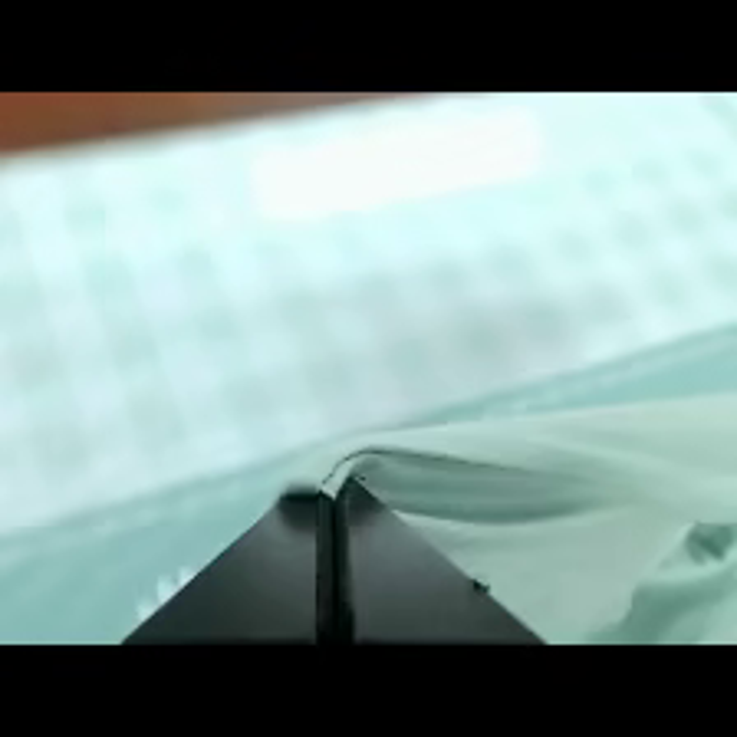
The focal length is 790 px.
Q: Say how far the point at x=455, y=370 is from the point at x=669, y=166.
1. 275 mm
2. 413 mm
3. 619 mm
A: 2
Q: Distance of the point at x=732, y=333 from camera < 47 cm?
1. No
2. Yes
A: 1
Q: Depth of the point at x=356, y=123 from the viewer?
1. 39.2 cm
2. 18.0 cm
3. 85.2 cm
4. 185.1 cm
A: 3
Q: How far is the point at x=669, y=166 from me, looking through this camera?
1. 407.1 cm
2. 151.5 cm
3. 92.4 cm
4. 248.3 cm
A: 3
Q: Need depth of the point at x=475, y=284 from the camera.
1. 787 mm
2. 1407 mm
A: 1
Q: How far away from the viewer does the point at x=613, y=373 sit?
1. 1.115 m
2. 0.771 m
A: 2
